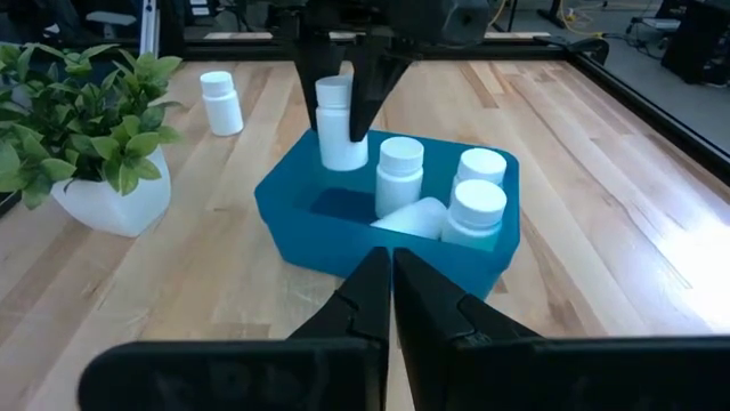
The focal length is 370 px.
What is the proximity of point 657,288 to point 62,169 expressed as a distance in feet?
1.417

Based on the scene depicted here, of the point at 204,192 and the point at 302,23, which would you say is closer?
the point at 302,23

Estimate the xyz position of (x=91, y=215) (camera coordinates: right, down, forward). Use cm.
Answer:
(-22.6, 1.0, 30.7)

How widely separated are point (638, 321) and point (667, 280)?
0.057 meters

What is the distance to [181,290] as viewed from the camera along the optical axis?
285 millimetres

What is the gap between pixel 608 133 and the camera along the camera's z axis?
475 mm

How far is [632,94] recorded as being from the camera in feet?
1.744

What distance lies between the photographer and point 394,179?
280mm

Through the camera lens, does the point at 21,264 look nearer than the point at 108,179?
No

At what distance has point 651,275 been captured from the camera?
295mm

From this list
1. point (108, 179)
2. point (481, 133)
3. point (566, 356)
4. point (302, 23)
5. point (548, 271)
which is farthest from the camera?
point (481, 133)

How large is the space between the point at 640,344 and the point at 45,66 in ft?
1.130

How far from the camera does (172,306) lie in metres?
0.273

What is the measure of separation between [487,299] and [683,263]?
0.176 m

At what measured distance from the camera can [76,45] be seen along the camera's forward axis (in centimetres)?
69.7

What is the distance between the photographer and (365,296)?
0.073 meters

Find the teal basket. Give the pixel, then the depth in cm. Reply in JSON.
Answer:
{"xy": [342, 228], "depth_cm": 23.6}

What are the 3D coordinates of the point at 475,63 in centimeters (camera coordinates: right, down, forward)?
(20.5, -25.3, 67.1)
